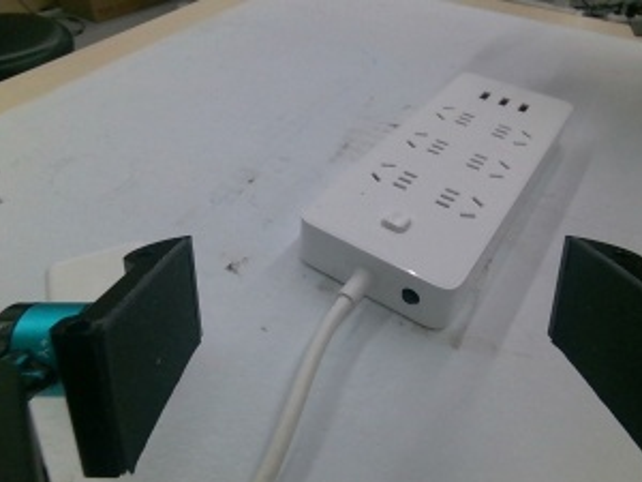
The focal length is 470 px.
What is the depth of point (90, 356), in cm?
6.8
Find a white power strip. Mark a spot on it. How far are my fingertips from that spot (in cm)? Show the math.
Where the fingertips would meet: at (373, 288), depth ≈ 11.4 cm
White power strip: at (407, 219), depth ≈ 23.0 cm
Forward = object depth - fingertip depth = 23.0 - 11.4 = 11.6 cm
Right of the fingertips ≈ 2.7 cm
Down from the fingertips ≈ -2.6 cm
Straight-line distance = sqrt(forward^2 + right^2 + down^2) = sqrt(11.6^2 + 2.7^2 + (-2.6)^2) = 12.2 cm
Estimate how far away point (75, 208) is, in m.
0.273
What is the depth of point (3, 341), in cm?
7.7
